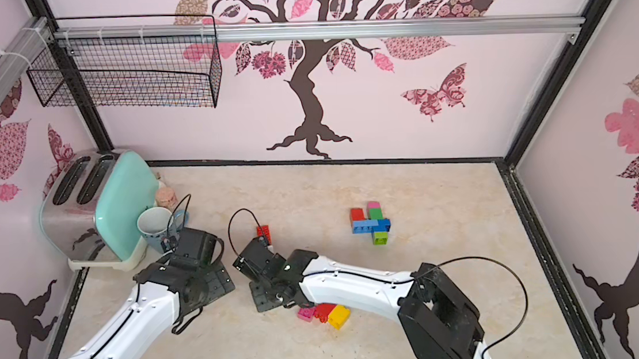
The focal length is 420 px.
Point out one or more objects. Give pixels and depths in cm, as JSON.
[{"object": "blue long lego brick", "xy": [371, 225], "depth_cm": 105.7}, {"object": "mint green toaster", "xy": [90, 207], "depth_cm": 89.4}, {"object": "blue floral mug", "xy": [159, 223], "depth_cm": 100.6}, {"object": "black wire basket", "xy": [174, 61], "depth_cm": 96.0}, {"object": "pink patterned small jar", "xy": [165, 197], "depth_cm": 101.0}]
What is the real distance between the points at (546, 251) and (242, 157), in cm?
88.3
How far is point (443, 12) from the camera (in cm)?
94.4
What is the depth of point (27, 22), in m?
0.871
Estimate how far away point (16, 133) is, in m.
0.848
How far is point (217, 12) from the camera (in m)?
0.930
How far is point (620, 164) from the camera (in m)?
0.849
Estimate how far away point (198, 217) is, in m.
1.113
